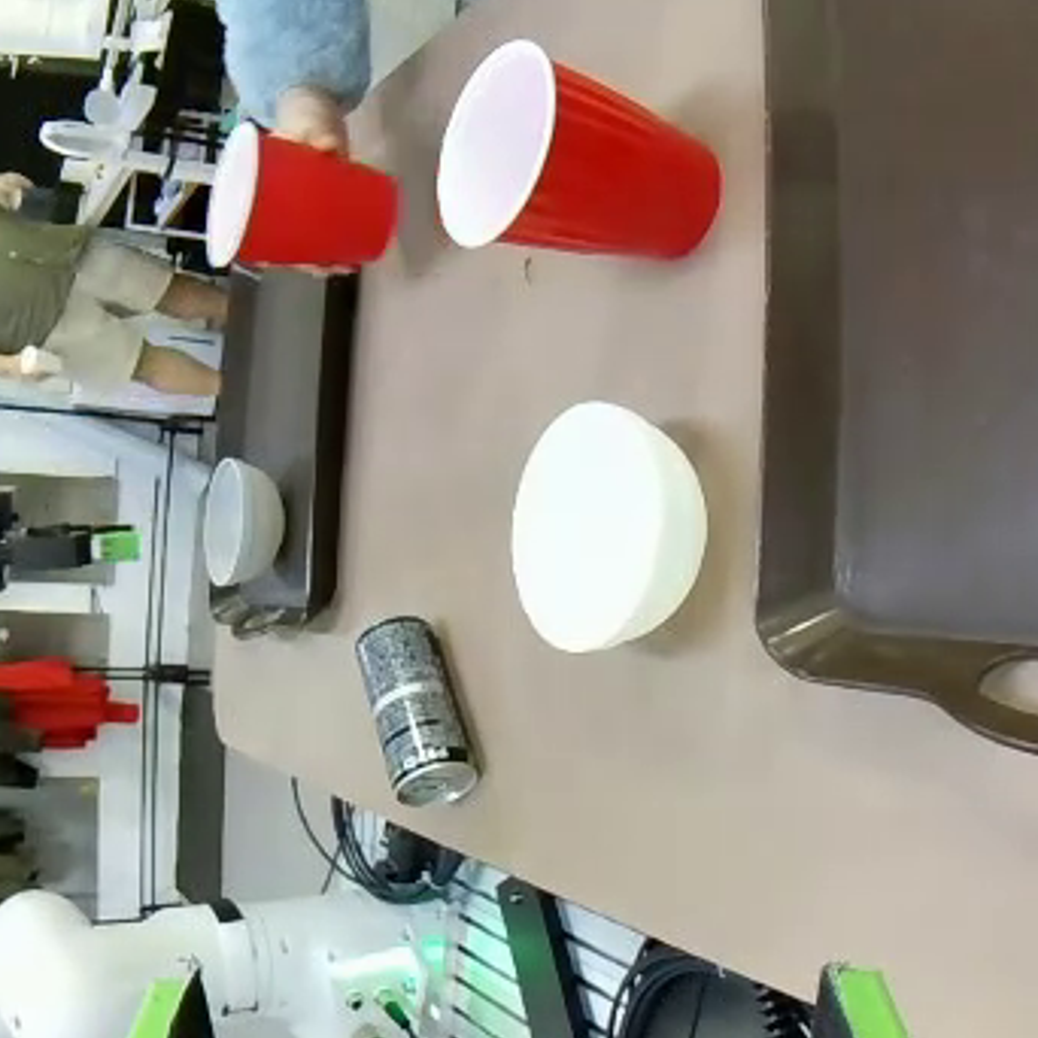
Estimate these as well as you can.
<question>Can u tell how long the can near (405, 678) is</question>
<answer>11.8 centimetres, roughly.</answer>
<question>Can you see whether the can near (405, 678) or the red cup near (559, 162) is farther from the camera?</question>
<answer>The can is more distant.</answer>
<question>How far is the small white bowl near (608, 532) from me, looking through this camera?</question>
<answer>46.7 centimetres from the camera.</answer>
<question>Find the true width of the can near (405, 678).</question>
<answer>I'd put it at 4.9 centimetres.</answer>
